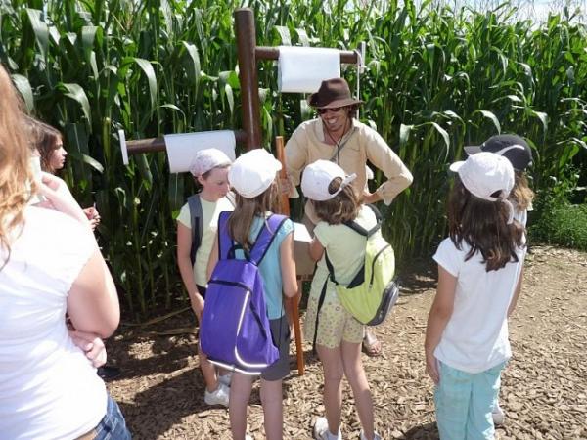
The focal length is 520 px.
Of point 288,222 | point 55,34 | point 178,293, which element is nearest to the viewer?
point 288,222

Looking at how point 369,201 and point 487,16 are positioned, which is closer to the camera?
point 369,201

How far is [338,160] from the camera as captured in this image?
274 centimetres

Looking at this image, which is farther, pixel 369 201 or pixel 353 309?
pixel 369 201

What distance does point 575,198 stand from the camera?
6020 mm

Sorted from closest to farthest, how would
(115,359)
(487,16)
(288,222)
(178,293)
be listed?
(288,222) < (115,359) < (178,293) < (487,16)

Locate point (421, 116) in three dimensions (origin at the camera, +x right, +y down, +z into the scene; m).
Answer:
(0.93, -0.76, 3.81)

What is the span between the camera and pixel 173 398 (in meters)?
2.72

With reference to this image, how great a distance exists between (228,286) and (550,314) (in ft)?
9.19

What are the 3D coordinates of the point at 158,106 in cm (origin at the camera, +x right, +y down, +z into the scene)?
(-74, -62, 285)

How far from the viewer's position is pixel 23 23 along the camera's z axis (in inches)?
97.8

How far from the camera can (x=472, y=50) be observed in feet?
13.5

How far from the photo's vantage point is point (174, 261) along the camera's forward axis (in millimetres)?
3465

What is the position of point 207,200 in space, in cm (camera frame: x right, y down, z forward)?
(-39, -9, 238)

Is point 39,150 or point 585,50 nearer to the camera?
point 39,150

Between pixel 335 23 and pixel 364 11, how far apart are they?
0.43m

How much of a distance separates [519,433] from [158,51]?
2742 millimetres

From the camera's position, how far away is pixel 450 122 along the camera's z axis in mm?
4051

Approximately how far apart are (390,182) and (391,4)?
6.30 ft

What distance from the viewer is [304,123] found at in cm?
283

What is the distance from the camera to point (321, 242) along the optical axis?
2047 millimetres

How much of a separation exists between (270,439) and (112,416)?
1.00m

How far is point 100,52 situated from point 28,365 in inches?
85.2
